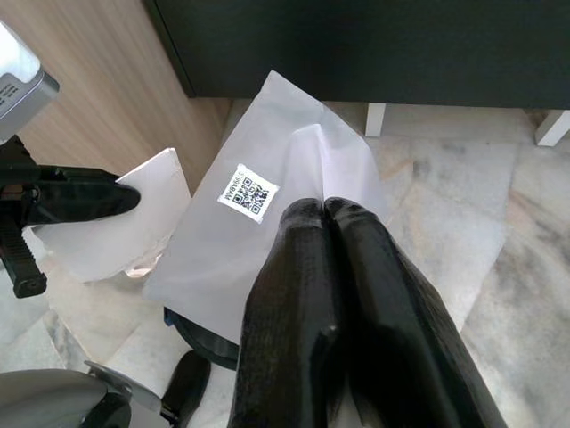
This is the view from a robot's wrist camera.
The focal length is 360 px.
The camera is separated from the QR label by 12 centimetres.
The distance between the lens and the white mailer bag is 12 centimetres.
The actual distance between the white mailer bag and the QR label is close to 2 centimetres.
